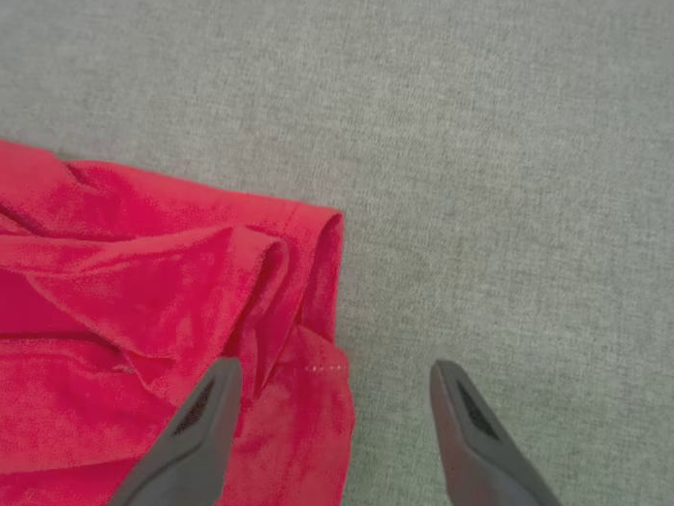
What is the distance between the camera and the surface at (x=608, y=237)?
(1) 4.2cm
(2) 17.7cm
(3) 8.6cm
2
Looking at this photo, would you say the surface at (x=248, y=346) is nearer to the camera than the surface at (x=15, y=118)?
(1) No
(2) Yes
2
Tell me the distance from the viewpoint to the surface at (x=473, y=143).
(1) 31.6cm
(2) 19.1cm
2
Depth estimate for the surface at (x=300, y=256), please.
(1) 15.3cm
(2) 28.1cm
1
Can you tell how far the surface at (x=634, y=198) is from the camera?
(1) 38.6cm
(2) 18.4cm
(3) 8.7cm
2
